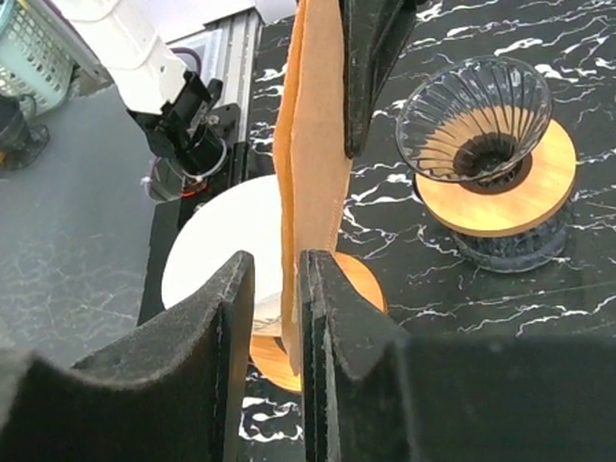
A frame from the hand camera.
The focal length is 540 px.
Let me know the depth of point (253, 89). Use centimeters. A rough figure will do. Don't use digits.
Seventy-six centimetres
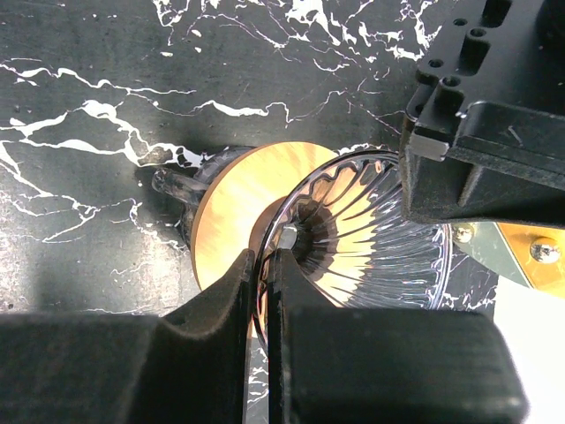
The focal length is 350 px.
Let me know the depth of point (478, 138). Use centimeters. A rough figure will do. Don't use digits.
Nine centimetres
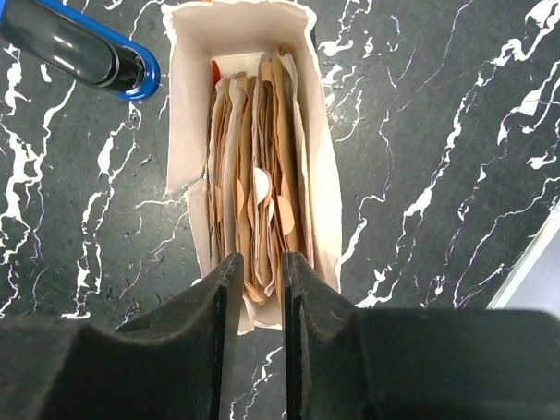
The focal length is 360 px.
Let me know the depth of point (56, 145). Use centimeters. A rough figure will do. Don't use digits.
Twenty-six centimetres
